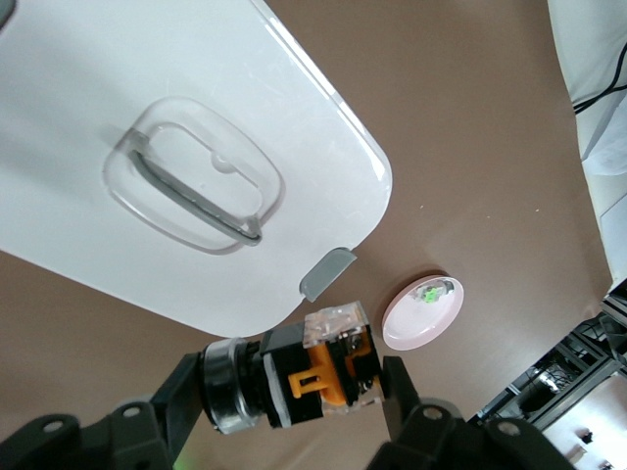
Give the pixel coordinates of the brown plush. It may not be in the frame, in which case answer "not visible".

not visible

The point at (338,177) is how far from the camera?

32.2 centimeters.

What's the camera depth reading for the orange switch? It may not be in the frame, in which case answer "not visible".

13.5 centimeters.

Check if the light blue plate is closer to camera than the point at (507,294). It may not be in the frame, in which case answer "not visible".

not visible

